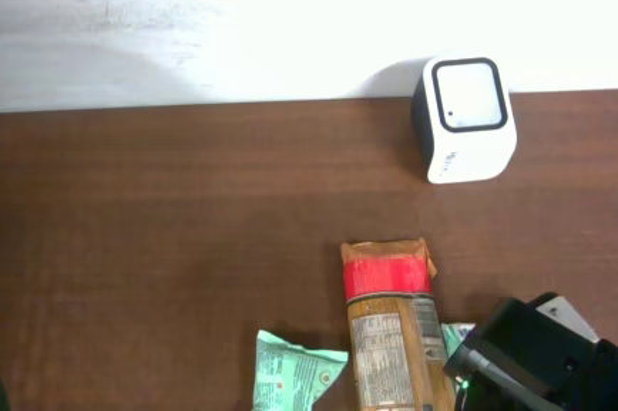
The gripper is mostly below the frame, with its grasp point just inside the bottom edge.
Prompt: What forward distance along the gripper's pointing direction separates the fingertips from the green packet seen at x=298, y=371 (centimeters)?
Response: approximately 24.5 cm

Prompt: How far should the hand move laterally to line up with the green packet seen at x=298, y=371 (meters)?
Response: right: 0.050 m

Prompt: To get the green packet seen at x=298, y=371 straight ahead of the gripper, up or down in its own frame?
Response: down

